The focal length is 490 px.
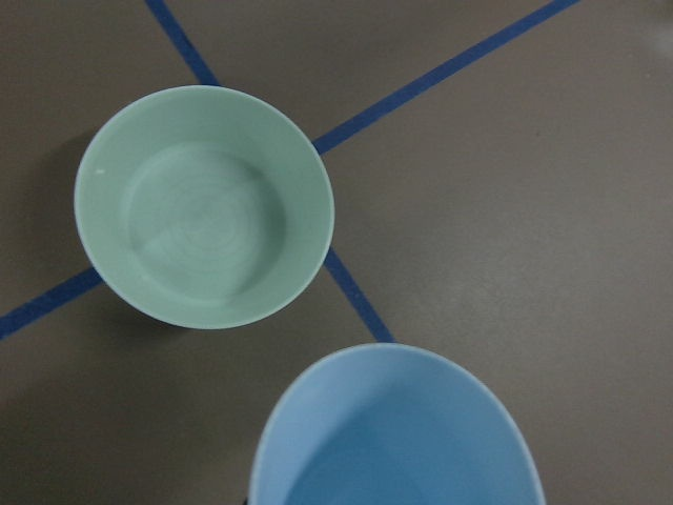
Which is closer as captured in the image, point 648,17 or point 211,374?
point 211,374

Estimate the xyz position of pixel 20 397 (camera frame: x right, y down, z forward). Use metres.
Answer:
(-0.150, 0.069, 0.229)

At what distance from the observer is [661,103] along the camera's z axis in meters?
0.373

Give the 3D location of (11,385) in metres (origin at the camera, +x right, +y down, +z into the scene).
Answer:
(-0.154, 0.064, 0.228)

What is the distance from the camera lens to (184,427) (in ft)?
0.806

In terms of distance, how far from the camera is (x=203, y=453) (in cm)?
24.6

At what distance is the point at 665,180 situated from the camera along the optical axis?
360 millimetres

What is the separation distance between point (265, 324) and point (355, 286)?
5.6 centimetres

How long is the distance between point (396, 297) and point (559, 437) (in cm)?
13.7

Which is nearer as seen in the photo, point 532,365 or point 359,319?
point 359,319

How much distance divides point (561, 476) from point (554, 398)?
0.152ft

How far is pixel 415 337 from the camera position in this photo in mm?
287

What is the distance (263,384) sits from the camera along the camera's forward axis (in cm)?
25.9

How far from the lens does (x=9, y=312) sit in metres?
0.233

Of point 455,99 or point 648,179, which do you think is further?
point 648,179

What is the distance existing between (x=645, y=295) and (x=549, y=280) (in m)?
0.079

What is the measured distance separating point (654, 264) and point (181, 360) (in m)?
0.324

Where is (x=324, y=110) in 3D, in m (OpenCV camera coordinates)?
(-0.008, -0.085, 0.296)

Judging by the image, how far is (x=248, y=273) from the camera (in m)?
0.261

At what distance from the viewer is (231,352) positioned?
0.257 m

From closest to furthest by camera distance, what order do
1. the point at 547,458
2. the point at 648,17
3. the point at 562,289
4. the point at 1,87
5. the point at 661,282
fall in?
1. the point at 1,87
2. the point at 547,458
3. the point at 562,289
4. the point at 661,282
5. the point at 648,17

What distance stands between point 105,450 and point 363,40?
0.907 ft

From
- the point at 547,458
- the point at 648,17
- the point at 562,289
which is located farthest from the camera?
the point at 648,17
